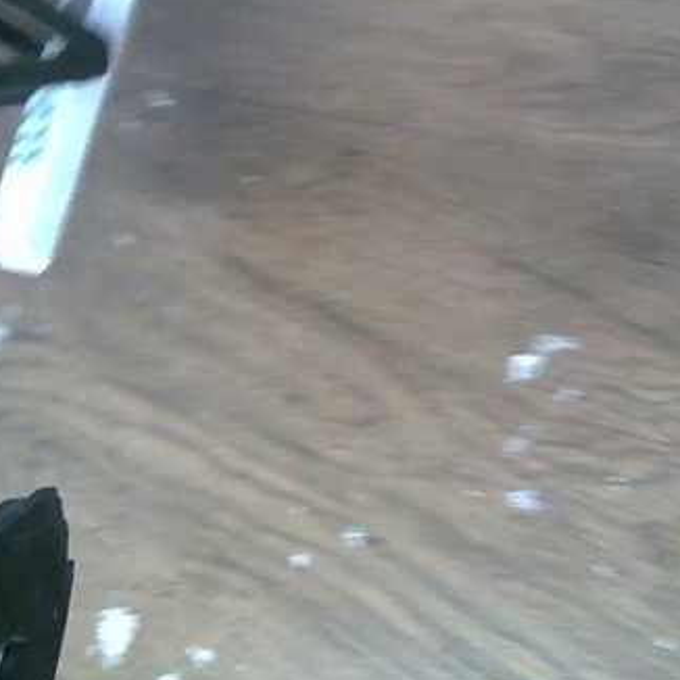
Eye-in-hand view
Looking at the image, how far left or right of the fingertips is the remote control located at <63, 155> (millimeters)?
Left by 140 millimetres.
Would a 100 millimetres advance of the TCP along its approach vector fall short of the remote control located at <63, 155>?
Yes.
